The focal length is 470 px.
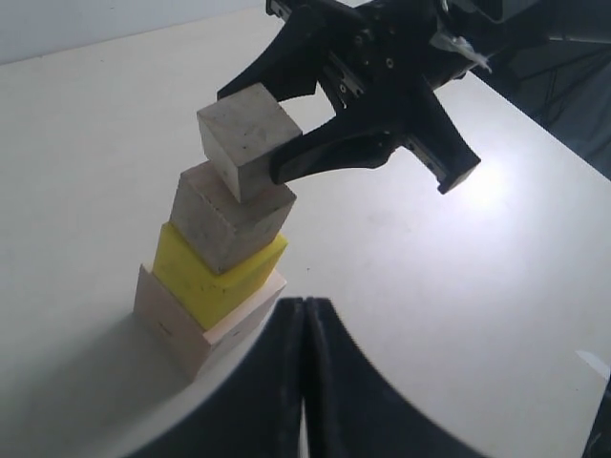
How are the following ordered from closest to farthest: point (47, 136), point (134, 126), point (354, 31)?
point (354, 31), point (47, 136), point (134, 126)

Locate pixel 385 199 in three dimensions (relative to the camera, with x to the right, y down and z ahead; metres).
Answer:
(0.102, -0.010, 0.586)

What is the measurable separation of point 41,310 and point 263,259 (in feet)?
0.65

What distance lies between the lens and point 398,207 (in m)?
0.58

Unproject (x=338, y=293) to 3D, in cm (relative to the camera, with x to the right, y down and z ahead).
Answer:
(3.5, 8.7, 47.9)

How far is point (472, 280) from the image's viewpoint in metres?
0.55

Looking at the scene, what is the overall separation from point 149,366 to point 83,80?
0.34 metres

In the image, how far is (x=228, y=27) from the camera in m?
0.70

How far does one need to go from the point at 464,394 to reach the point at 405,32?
1.170 ft

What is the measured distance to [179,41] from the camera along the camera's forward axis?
0.64 metres

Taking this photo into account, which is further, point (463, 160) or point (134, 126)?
point (134, 126)

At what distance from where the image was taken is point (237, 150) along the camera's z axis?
224 mm

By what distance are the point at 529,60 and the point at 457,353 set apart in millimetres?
2139

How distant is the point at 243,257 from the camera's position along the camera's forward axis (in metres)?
0.29

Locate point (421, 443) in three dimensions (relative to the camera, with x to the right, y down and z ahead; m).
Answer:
(0.015, 0.030, 0.061)

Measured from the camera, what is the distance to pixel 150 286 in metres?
0.35

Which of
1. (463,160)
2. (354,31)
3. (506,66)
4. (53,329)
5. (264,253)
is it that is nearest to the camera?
(463,160)

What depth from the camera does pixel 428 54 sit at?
24.9cm

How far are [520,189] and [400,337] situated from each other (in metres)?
0.35

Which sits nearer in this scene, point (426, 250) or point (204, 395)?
point (204, 395)

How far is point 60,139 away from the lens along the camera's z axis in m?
0.48

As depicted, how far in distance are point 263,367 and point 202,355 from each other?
10.97 inches

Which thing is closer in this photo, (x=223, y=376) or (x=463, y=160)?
(x=463, y=160)
